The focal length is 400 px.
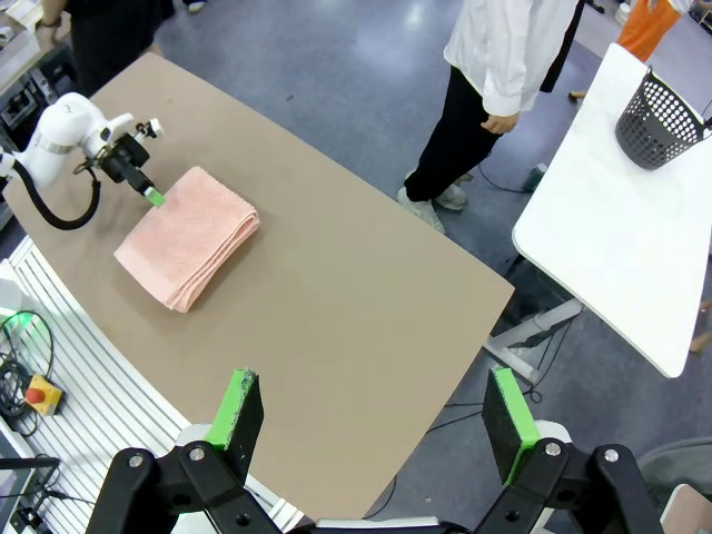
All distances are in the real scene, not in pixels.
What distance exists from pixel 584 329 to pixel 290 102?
1.899 meters

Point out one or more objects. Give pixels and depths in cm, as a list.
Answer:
- towel (187, 236): 71.5 cm

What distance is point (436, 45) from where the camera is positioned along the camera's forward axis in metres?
2.271

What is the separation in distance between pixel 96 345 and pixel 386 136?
1652 mm

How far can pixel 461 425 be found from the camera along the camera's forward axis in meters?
1.562

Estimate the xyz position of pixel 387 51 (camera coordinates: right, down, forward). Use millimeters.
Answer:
(183, -1367, 2208)

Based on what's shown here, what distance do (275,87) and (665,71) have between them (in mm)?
3246

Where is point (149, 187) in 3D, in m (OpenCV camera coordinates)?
(-0.394, -0.165, 0.681)

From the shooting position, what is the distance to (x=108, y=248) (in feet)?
2.482

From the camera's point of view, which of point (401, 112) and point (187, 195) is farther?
point (401, 112)

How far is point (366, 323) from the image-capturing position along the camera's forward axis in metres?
0.749

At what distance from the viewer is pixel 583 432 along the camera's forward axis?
61.64 inches

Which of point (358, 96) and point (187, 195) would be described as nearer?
point (187, 195)

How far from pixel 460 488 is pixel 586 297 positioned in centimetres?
106.6

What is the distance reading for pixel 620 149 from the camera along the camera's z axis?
3.228 feet

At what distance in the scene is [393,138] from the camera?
1.976 metres

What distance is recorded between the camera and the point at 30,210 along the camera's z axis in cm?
77.1

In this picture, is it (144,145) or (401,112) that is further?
(401,112)
